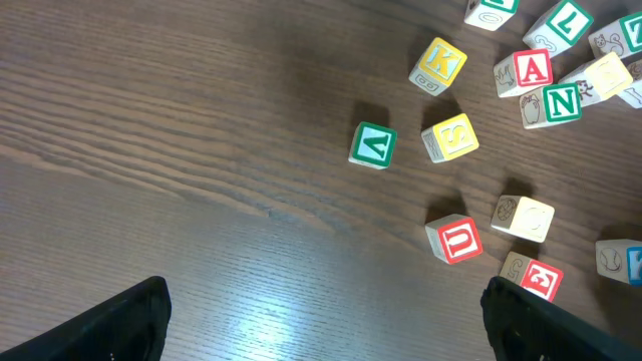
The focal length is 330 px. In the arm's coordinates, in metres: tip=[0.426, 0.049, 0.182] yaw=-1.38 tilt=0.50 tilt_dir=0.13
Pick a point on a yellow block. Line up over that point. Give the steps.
Yellow block: at (442, 60)
Spot straight below the gripper: (314, 230)
Gap right in the image: about 0.101 m
Gap up in the image: about 0.139 m
Image right, in the arm's axes = (cos(yaw), sin(yaw)) = (cos(-1.38), sin(-1.38)) = (0.190, -0.982)
Image up, in the arm's axes = (-sin(yaw), cos(yaw)) = (0.982, 0.190)
Move = gap right * image right + gap up * image up = 0.101 * (0.190, -0.982) + 0.139 * (0.982, 0.190) = (0.156, -0.073) m
Goal = tip + move = (0.426, 0.049) + (0.156, -0.073) = (0.582, -0.024) m
Distance to move = sqrt(0.156^2 + (-0.073)^2) = 0.172 m
Lined up to begin with (within 0.02 m)? 0.172 >= 0.02, so no
